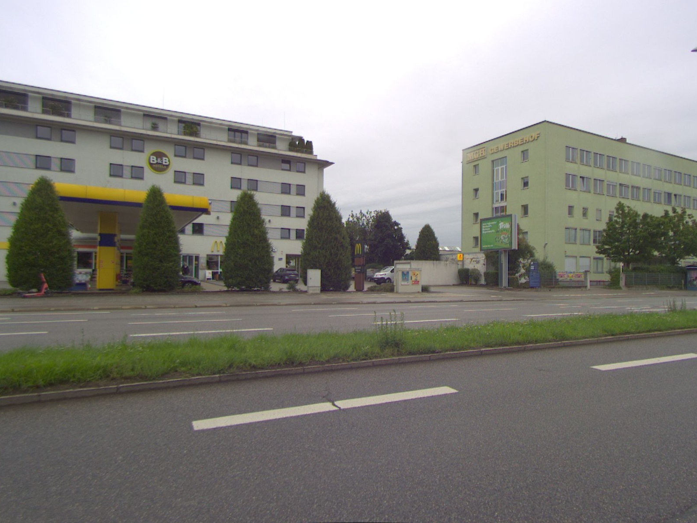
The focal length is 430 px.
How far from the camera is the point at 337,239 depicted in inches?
1077

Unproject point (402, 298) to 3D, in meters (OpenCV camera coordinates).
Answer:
(2.96, 1.95, 23.33)

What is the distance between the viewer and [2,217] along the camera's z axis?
41172mm

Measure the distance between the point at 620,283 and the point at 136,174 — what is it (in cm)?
5048

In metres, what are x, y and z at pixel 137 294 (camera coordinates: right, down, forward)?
(-9.79, 1.48, 20.26)

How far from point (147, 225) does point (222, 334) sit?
18.4 metres

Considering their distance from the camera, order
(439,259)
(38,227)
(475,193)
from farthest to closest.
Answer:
1. (475,193)
2. (439,259)
3. (38,227)

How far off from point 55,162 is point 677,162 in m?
82.6

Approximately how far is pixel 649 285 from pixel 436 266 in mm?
22203

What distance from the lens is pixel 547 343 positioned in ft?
26.8

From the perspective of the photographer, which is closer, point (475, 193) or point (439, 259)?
point (439, 259)

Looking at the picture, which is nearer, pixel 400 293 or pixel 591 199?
pixel 400 293

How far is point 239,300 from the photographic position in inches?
765

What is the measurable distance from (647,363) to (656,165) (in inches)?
2775

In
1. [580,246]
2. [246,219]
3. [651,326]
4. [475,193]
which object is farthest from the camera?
[475,193]

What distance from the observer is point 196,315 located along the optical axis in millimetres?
13338

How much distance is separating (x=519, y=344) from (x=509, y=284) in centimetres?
2943

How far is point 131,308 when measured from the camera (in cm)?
1570

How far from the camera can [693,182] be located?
222 feet

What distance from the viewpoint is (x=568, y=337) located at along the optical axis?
27.5ft

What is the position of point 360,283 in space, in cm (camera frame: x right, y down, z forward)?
(81, 150, 2945)

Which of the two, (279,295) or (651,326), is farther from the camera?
(279,295)

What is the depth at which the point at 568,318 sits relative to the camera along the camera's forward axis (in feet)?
33.0
